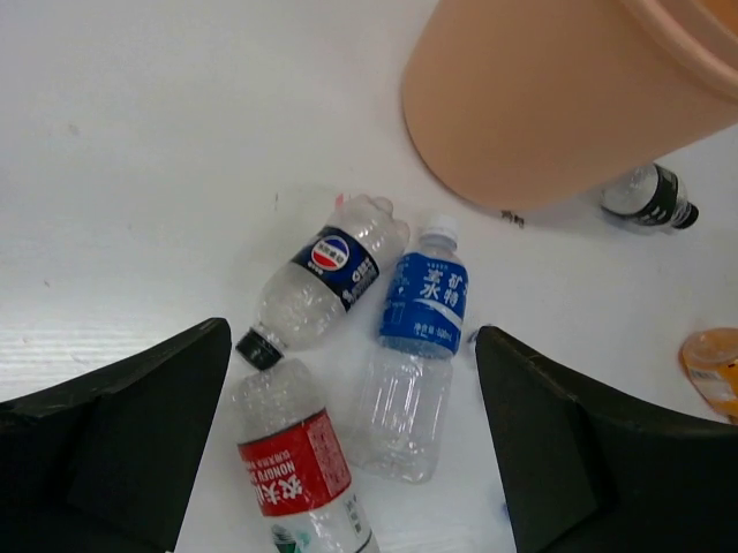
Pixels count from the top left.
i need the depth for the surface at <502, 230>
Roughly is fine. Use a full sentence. From the viewpoint of this photo, the surface at <502, 230> is 45 centimetres away.
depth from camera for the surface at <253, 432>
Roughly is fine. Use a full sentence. Seen from the camera, the surface at <253, 432> lies at a depth of 28 centimetres.
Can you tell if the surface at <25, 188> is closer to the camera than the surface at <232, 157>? yes
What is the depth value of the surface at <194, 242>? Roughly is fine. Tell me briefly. The scene depth at the surface at <194, 242> is 34 centimetres.
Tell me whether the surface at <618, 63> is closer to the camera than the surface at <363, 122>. yes
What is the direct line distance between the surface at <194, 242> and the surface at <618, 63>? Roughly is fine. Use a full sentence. The surface at <194, 242> and the surface at <618, 63> are 30 centimetres apart.
